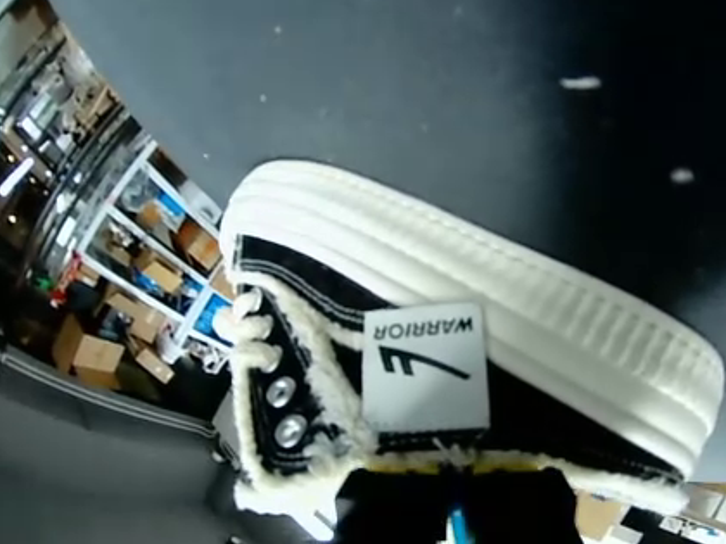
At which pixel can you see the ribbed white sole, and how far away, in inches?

x=566, y=322, 3 inches

